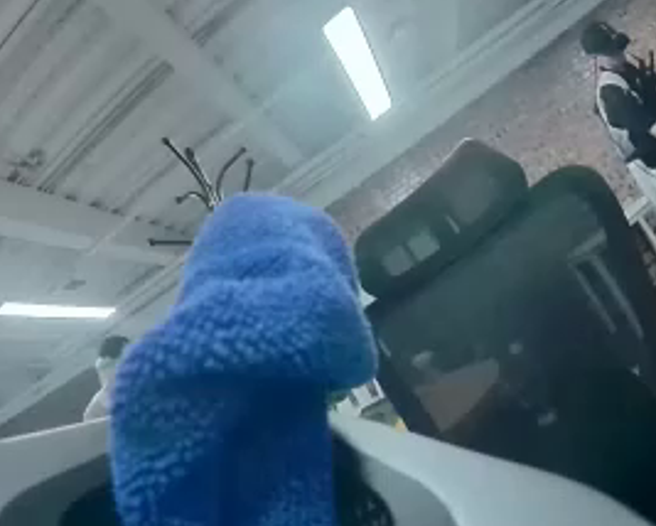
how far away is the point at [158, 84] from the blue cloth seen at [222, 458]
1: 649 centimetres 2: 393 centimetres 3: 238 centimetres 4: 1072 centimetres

3: 238 centimetres

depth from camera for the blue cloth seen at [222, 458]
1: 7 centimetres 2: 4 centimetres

1: 7 centimetres

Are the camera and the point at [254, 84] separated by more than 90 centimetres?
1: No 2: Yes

2: Yes

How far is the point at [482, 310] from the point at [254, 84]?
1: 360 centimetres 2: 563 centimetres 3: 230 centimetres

3: 230 centimetres

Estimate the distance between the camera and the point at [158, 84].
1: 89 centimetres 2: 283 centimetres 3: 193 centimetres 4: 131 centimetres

3: 193 centimetres

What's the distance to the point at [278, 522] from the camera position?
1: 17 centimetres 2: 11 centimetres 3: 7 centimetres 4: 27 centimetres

3: 7 centimetres

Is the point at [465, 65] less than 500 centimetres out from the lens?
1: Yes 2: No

1: Yes

